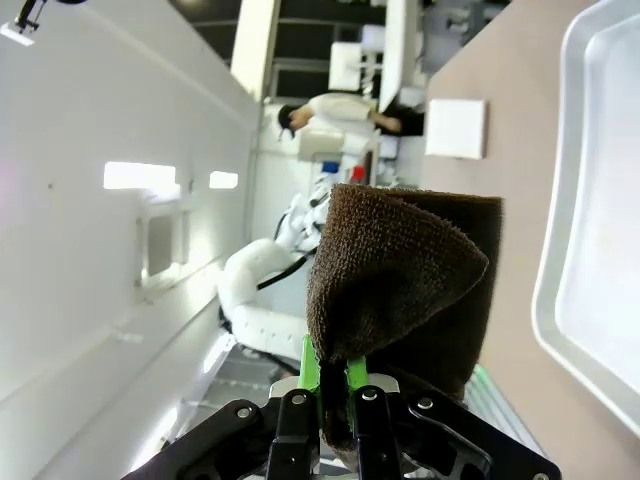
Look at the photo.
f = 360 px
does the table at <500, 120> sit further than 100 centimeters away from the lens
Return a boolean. false
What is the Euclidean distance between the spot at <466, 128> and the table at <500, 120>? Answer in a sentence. distance from the spot at <466, 128> to the table at <500, 120> is roughly 8.0 centimeters
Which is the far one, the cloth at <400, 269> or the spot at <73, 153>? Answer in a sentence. From the camera's viewpoint, the farther of the cloth at <400, 269> and the spot at <73, 153> is the spot at <73, 153>.
